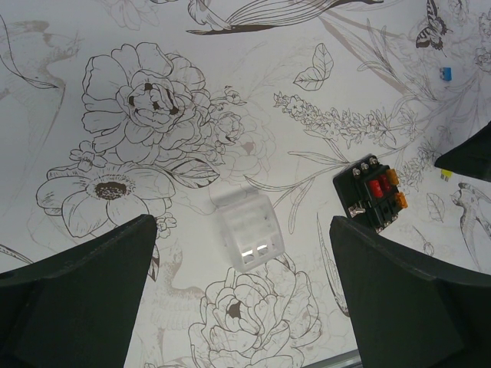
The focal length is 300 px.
* **the yellow fuse near (391, 174) offset from gripper (L/R):** Right 17 centimeters
* **sensor-to-blue fuse near (446, 72) distance:** 43 centimeters
* **lateral correction for the blue fuse near (446, 72):** Right
